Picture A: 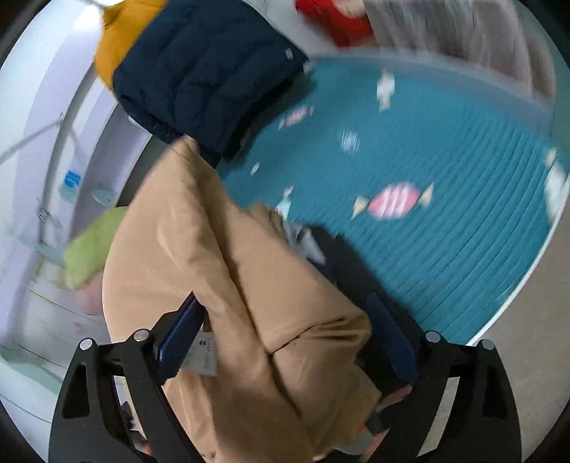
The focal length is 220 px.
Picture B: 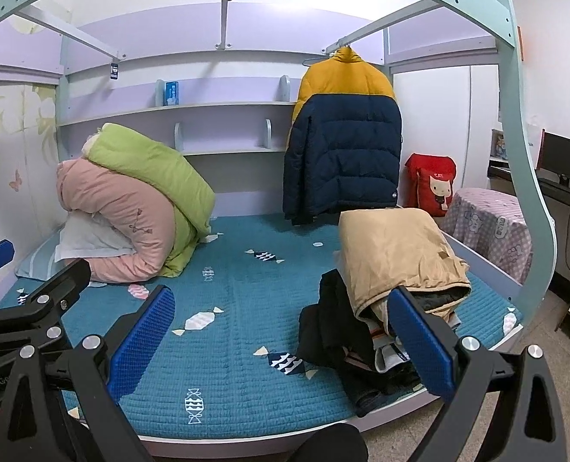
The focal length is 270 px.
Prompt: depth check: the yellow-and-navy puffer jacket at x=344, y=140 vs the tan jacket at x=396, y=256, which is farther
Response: yellow-and-navy puffer jacket

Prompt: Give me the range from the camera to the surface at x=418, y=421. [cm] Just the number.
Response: 67.8

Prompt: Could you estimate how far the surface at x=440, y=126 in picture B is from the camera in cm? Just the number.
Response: 153.8

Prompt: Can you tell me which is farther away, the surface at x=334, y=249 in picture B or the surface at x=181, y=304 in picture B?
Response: surface at x=334, y=249 in picture B

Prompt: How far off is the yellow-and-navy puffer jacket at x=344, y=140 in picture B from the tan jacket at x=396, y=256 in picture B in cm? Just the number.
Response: 78.9

